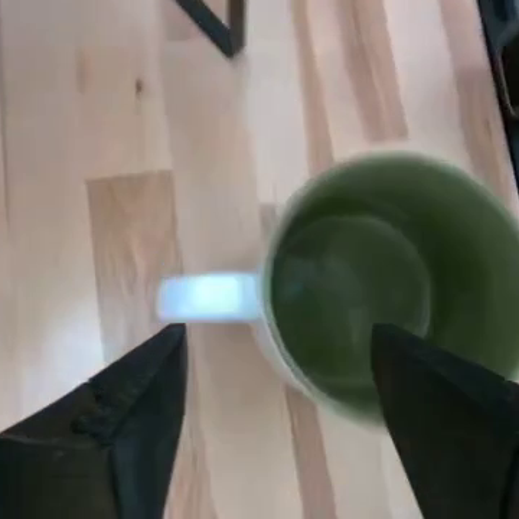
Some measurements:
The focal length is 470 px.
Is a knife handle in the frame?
no

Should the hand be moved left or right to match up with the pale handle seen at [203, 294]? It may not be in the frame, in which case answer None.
left

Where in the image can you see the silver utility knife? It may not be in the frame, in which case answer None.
None

